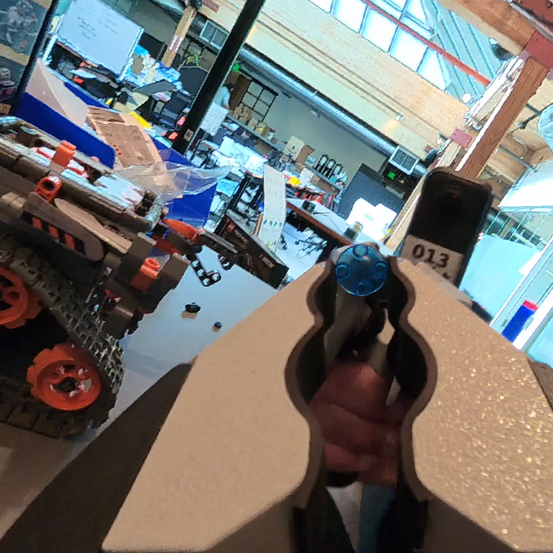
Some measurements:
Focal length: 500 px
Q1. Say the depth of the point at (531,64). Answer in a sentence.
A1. The point at (531,64) lies at roughly 367.2 cm from the camera.

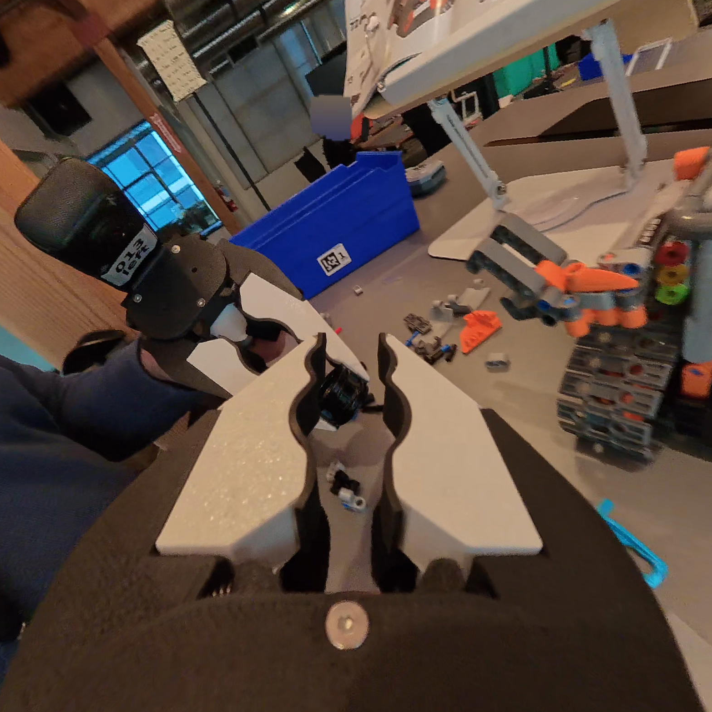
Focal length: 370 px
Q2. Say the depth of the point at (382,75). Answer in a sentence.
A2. The point at (382,75) lies at roughly 35.1 cm from the camera.

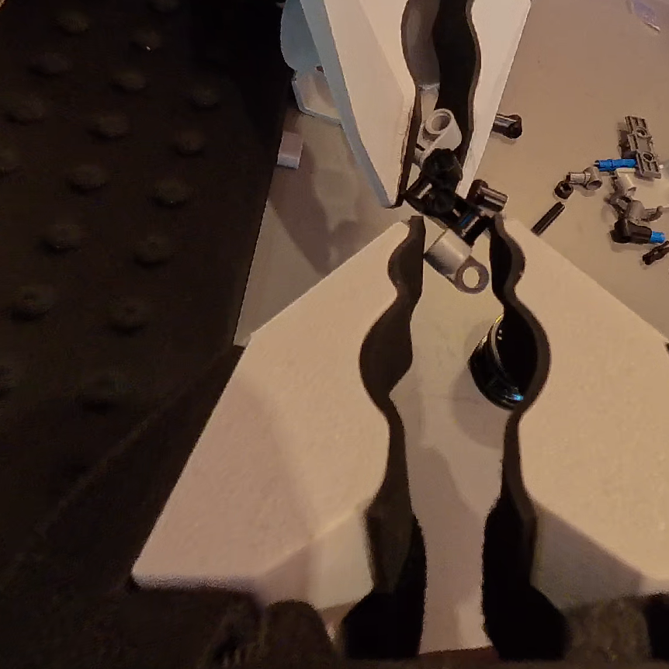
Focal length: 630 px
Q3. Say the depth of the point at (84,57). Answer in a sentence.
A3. The point at (84,57) lies at roughly 22.4 cm from the camera.

